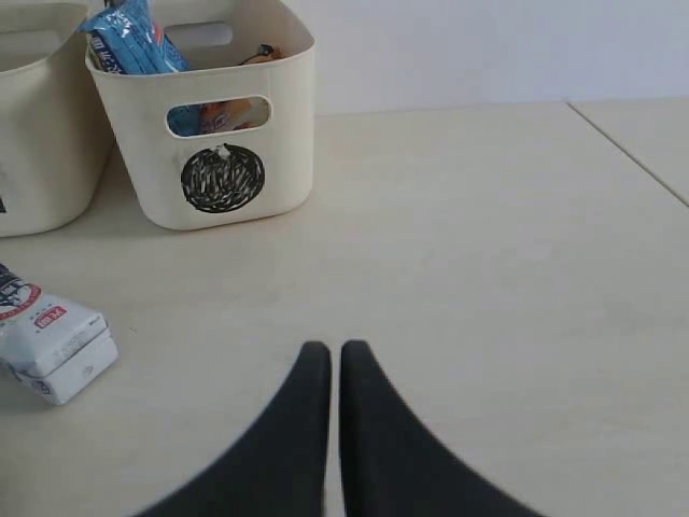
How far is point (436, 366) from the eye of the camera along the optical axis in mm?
343

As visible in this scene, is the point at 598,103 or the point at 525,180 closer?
the point at 525,180

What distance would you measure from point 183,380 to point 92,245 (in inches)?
7.21

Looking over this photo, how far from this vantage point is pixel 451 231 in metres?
0.462

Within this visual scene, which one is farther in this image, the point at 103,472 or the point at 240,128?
the point at 240,128

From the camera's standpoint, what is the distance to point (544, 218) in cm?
47.5

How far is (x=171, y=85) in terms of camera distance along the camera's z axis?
1.238 feet

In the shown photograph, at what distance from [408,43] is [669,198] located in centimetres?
32.0

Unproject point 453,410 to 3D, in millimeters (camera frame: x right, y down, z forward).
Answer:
(66, 104, 316)

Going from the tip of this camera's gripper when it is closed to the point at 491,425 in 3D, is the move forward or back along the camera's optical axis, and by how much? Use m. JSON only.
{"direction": "forward", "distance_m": 0.188}

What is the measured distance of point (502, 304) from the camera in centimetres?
38.8

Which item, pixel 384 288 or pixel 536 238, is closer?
pixel 384 288

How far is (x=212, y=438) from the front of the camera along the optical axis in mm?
304

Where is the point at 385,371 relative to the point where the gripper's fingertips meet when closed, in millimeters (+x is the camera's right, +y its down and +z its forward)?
(28, 55, 221)

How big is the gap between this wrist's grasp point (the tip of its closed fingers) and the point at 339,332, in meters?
0.250

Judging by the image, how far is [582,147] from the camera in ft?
1.916

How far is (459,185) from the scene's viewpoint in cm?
52.3

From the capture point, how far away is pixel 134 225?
0.478 meters

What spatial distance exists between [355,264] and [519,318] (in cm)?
13.0

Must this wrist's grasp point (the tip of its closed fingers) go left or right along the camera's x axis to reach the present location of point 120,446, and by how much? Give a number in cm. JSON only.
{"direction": "left", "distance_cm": 12.5}

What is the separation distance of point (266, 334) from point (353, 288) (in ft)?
0.253

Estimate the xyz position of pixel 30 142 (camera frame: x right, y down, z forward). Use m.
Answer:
(-0.243, -0.073, 0.417)

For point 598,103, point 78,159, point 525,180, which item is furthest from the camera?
point 598,103

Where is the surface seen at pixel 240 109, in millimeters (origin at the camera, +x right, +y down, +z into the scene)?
(-98, -121, 511)

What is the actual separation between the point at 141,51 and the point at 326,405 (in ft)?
1.353

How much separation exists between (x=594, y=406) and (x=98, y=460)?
0.936ft

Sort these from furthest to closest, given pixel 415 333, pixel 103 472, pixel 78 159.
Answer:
1. pixel 78 159
2. pixel 415 333
3. pixel 103 472
